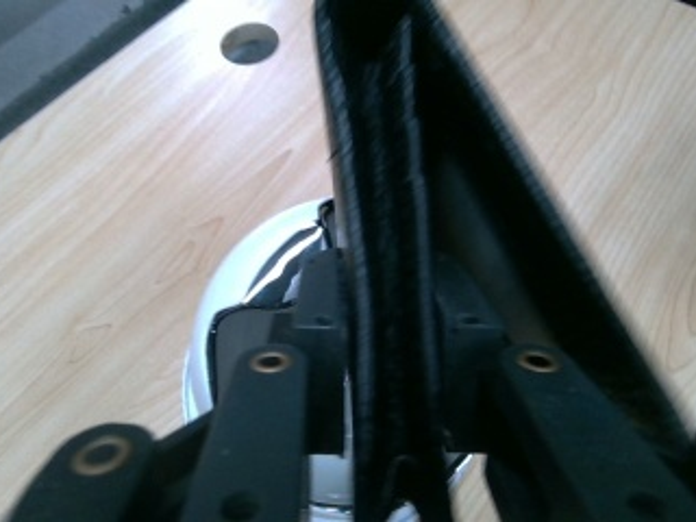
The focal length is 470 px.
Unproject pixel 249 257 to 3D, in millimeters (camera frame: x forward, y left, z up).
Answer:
(181, 38, 1)

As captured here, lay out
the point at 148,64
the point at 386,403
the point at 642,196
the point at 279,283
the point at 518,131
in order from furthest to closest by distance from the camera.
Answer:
the point at 148,64, the point at 518,131, the point at 642,196, the point at 279,283, the point at 386,403

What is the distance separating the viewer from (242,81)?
37.0 centimetres

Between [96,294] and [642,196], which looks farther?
[642,196]

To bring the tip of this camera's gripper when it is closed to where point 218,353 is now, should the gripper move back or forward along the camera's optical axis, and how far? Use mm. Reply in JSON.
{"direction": "forward", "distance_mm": 58}

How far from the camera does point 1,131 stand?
1.081m

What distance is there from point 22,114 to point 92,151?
1.000 metres

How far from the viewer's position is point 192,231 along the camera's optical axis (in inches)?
12.38

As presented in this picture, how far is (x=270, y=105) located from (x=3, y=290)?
0.225 meters

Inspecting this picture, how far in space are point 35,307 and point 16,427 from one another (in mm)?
73

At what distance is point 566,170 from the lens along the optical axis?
33.0 centimetres

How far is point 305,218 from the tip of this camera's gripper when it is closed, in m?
0.079

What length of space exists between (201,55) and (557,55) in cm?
28.6

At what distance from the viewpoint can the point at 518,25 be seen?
15.36 inches

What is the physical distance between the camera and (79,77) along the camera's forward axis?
1164 mm

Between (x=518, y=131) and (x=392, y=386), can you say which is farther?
(x=518, y=131)

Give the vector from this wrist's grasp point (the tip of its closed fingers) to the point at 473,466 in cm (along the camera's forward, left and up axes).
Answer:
(13.8, -6.1, -10.1)

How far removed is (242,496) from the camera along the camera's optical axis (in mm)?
49

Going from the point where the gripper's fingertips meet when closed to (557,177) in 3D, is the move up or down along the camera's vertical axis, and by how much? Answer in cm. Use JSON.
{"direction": "up", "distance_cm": 6.5}

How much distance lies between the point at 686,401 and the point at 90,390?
0.338 metres

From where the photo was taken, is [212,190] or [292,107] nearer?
[212,190]

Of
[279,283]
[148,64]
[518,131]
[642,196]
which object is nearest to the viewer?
[279,283]

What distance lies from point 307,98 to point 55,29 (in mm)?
1185

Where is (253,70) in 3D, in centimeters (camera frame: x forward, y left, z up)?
(37.5, 7.6, 15.2)

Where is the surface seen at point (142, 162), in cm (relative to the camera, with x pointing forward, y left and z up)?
(33.9, 15.1, 7.3)

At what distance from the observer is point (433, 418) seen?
0.253 feet

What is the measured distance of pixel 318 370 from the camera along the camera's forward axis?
7.7 centimetres
